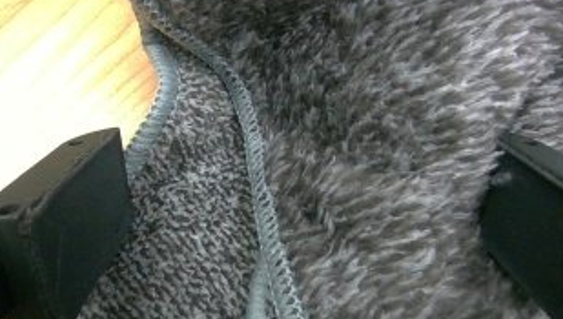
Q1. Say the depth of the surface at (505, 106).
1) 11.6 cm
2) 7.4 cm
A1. 2

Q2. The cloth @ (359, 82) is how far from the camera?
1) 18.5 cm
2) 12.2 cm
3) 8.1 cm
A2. 3

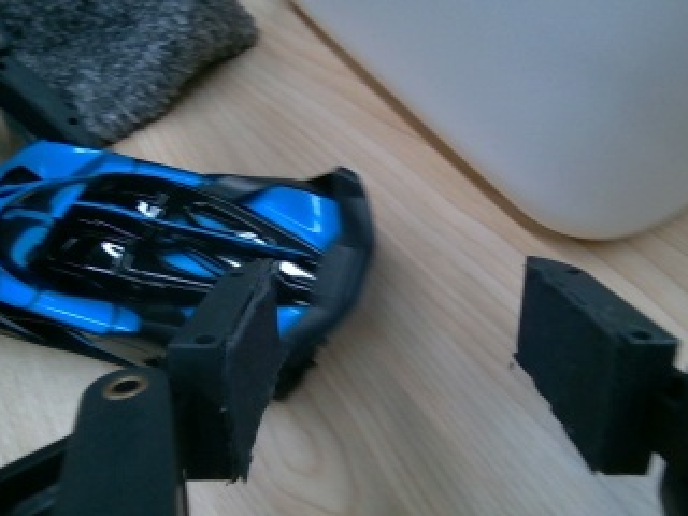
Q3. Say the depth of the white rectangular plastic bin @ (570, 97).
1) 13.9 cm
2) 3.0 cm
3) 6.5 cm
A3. 1

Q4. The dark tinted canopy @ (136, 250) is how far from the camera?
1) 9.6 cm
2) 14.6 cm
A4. 2

